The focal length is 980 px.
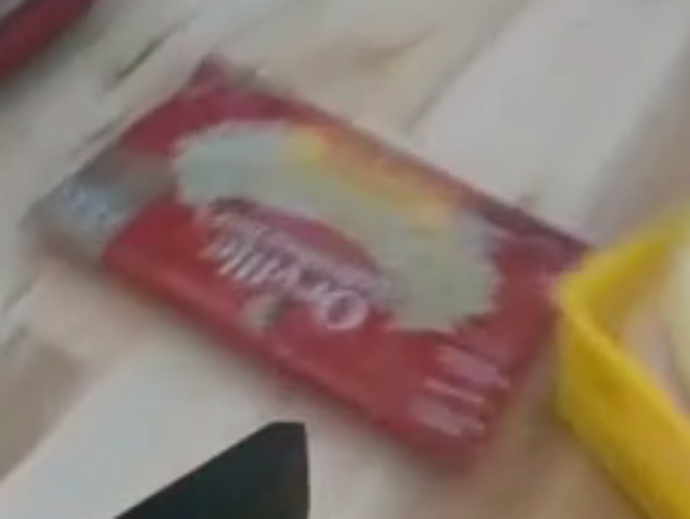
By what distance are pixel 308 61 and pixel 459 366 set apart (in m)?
0.170

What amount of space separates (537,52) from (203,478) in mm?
394

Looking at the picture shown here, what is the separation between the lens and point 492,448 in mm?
313

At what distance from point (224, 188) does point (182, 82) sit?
0.245ft

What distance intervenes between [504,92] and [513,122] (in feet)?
0.065

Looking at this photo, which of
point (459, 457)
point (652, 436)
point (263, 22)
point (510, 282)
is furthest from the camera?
point (263, 22)

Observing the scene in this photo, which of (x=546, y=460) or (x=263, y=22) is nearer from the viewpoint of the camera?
(x=546, y=460)

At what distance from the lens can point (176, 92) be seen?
0.379 m

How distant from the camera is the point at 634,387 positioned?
26.0 centimetres

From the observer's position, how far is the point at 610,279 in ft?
0.945

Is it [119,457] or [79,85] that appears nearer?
[119,457]

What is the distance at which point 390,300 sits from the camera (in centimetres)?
33.0

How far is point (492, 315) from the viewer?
1.078ft

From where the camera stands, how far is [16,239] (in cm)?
34.2

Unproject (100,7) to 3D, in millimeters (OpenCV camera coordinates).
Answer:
(-100, -105, 424)

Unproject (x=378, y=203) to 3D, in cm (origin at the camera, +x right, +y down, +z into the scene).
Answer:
(1.3, -2.0, 35.7)

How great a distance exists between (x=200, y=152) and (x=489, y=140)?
0.123 m

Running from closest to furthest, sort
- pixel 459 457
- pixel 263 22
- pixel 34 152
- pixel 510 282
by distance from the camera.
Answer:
1. pixel 459 457
2. pixel 510 282
3. pixel 34 152
4. pixel 263 22

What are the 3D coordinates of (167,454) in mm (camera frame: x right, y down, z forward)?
(-52, 58, 298)

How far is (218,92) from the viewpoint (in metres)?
0.383

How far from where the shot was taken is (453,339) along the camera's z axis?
1.054ft

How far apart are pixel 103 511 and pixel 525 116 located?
24.1 centimetres

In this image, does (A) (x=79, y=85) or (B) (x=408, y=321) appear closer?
(B) (x=408, y=321)
